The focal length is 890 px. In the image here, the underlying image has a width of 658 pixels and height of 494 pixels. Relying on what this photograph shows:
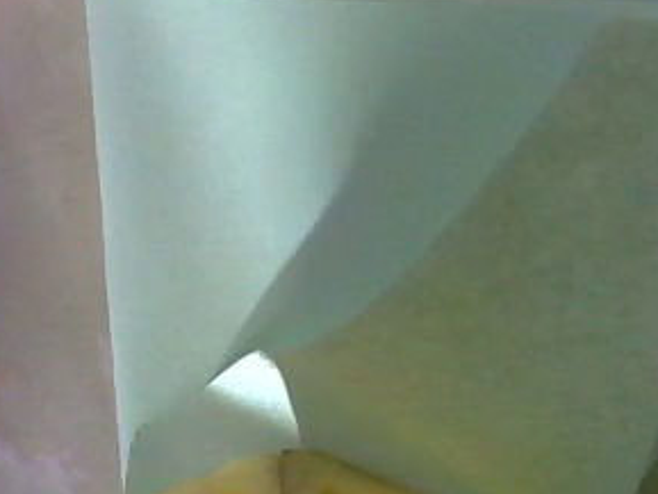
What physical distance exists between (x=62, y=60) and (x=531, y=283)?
0.068 meters

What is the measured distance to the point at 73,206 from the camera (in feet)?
0.384

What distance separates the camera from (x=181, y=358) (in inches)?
4.20

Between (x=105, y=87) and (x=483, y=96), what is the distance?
5.2 centimetres

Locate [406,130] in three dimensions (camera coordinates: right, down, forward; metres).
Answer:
(0.006, -0.010, 0.072)

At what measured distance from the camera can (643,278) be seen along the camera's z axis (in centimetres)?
6.3

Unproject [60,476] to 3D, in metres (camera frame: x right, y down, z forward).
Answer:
(-0.044, 0.037, 0.146)

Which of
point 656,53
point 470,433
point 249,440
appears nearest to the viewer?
point 656,53

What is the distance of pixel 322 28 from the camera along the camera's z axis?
7.5 centimetres

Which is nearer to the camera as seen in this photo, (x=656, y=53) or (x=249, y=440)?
(x=656, y=53)

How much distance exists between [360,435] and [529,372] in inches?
0.87

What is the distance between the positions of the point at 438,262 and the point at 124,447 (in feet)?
0.221

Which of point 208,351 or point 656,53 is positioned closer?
point 656,53

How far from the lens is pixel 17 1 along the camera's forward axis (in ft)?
0.366

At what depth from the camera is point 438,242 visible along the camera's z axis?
7.4 cm

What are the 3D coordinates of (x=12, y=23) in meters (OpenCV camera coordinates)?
(-0.043, -0.030, 0.114)

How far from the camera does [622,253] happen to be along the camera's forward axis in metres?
0.063

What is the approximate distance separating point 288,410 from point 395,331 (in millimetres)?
20

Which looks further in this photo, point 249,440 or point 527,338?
point 249,440

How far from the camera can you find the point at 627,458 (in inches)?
2.69

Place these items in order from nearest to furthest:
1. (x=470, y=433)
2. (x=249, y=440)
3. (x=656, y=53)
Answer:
1. (x=656, y=53)
2. (x=470, y=433)
3. (x=249, y=440)

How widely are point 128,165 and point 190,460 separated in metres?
0.038

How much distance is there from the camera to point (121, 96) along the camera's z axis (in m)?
0.099
